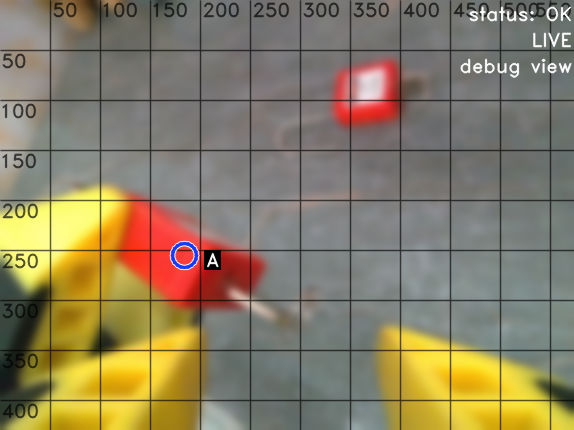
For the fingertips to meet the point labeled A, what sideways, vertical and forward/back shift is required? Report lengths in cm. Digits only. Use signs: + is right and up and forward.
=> [-3.1, 1.7, 1.7]
